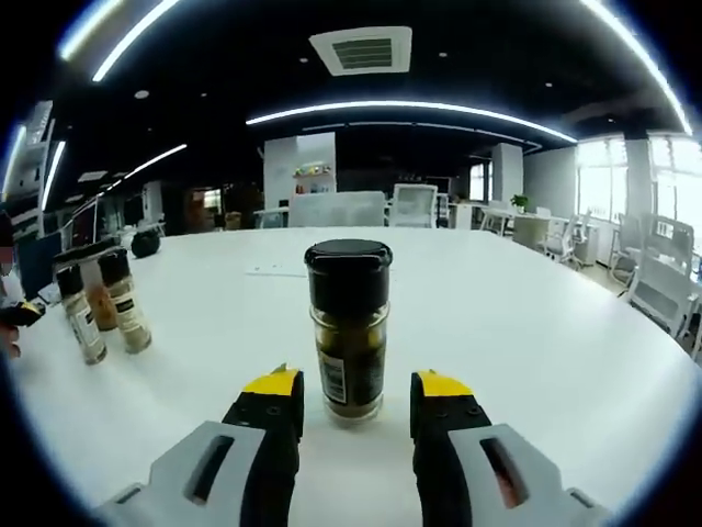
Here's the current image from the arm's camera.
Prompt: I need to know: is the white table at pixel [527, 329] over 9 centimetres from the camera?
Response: Yes.

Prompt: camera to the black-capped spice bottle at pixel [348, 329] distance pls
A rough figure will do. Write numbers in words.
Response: Ten centimetres.

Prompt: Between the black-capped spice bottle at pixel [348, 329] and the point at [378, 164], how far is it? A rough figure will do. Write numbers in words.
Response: Five hundred thirty-eight centimetres.

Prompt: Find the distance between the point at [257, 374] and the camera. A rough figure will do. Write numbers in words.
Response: Sixteen centimetres.

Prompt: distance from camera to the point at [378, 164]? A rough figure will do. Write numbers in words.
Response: Four hundred ninety-two centimetres.

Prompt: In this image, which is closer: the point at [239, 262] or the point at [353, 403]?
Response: The point at [353, 403].

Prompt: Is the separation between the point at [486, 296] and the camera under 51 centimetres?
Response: Yes.

